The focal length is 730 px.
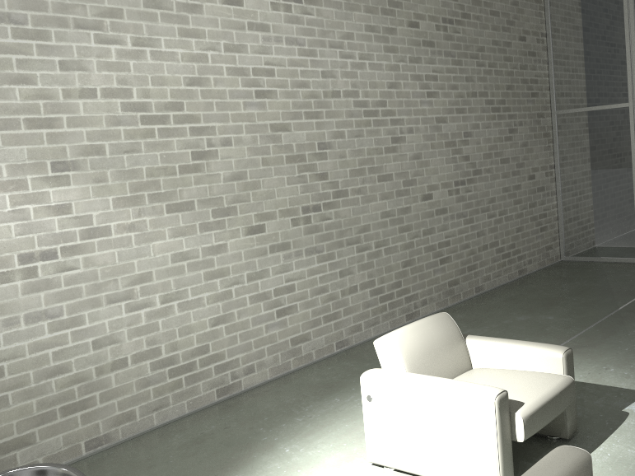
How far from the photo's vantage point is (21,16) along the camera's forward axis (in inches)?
168

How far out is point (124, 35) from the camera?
480 cm

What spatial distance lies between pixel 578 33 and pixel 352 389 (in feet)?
20.5

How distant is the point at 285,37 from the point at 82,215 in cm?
233

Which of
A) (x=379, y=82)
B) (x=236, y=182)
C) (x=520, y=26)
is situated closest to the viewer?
(x=236, y=182)

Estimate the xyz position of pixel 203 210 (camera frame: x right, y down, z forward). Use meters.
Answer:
(-0.83, -0.20, 5.30)

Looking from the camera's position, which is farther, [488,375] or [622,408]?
[622,408]

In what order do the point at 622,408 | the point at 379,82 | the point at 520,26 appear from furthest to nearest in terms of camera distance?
the point at 520,26, the point at 379,82, the point at 622,408

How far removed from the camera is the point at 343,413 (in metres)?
4.95

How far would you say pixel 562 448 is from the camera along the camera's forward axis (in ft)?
9.28

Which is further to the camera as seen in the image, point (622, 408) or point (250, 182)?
point (250, 182)

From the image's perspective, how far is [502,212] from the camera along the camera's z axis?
869 centimetres

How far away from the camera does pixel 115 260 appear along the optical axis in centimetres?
477

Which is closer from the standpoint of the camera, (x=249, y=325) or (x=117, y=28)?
(x=117, y=28)

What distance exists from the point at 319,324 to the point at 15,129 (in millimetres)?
2993

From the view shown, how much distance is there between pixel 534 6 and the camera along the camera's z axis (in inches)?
366

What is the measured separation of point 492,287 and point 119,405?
497cm

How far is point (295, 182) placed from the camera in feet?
19.7

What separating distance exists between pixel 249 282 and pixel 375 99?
2293mm

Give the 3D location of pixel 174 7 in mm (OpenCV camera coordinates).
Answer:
(-1004, -1613, 5087)

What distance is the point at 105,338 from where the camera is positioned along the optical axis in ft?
15.5

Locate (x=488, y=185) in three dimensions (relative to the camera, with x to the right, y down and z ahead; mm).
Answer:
(1991, -608, 8435)

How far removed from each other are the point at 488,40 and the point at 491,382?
5467mm
